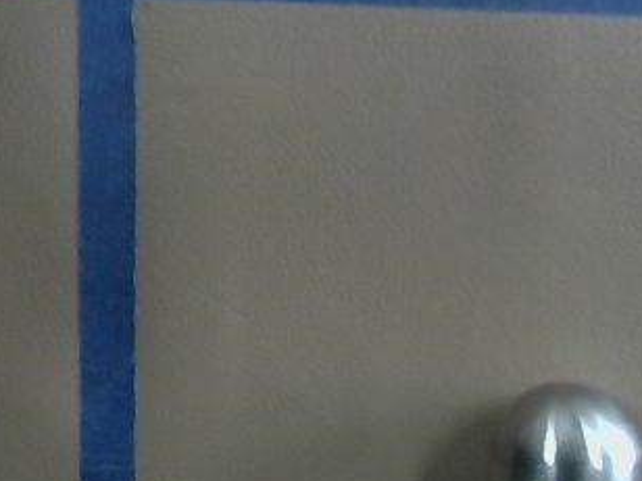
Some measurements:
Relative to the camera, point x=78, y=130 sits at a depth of 16.4 cm.
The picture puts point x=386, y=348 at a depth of 16.2 cm.
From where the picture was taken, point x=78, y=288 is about 16.9 cm away.
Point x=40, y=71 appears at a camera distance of 16.3 cm.
